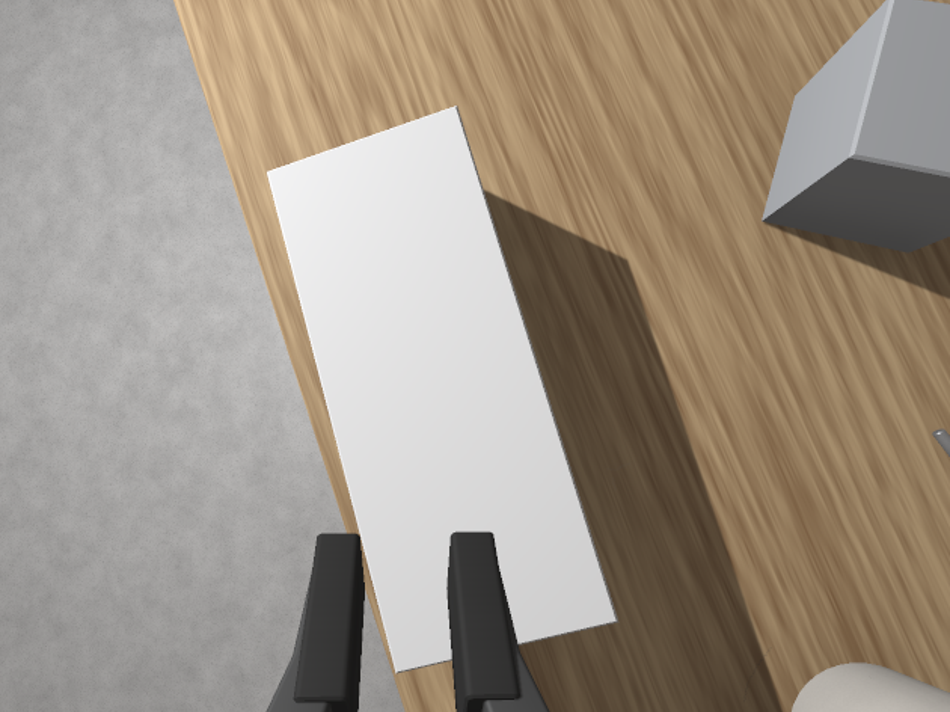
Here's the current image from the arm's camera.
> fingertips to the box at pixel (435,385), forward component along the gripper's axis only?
0.068 m
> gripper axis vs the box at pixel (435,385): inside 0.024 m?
yes
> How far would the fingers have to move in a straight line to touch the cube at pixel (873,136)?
0.199 m
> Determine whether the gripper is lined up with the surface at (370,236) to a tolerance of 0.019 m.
no
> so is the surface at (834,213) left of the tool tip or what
no
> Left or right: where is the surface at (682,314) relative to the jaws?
right
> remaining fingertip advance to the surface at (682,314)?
0.123 m
